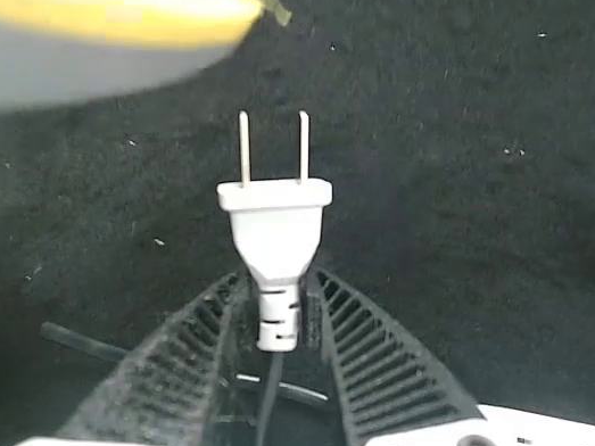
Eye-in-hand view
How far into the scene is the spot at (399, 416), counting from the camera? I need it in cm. roughly 8.4 cm
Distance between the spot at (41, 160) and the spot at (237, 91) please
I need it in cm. roughly 7.8 cm
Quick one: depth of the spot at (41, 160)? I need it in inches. roughly 7.7 in
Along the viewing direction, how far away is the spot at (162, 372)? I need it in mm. roughly 93 mm
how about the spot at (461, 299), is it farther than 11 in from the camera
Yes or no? no
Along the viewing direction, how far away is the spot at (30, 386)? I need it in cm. roughly 17.3 cm
